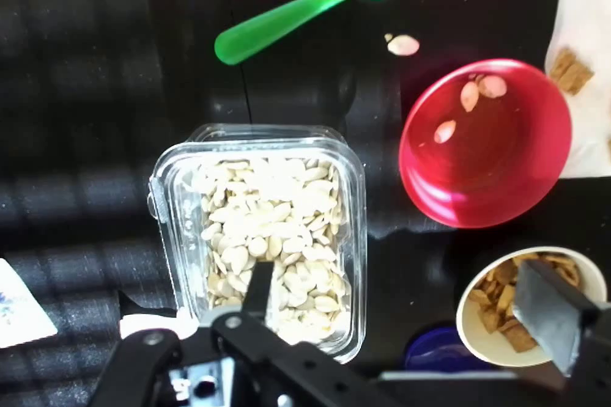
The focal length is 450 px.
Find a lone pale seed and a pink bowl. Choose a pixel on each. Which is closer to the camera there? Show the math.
Lone pale seed: pixel (403, 45), depth ≈ 32.4 cm
Pink bowl: pixel (508, 158), depth ≈ 35.9 cm
Compare the depths: 32.4 < 35.9
Closer: lone pale seed
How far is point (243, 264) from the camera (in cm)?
35.1
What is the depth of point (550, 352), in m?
0.138
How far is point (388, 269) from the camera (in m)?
0.416
